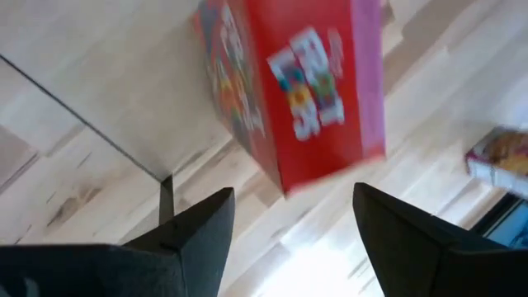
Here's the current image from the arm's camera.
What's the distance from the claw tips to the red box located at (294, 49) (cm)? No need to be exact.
~6 cm.
